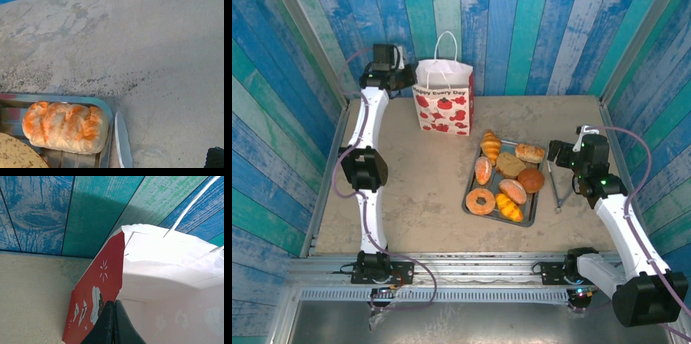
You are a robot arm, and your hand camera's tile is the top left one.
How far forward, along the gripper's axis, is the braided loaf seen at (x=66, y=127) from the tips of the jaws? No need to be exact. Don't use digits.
Sixteen centimetres.
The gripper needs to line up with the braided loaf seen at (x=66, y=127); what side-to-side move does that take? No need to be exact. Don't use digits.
Left by three centimetres.
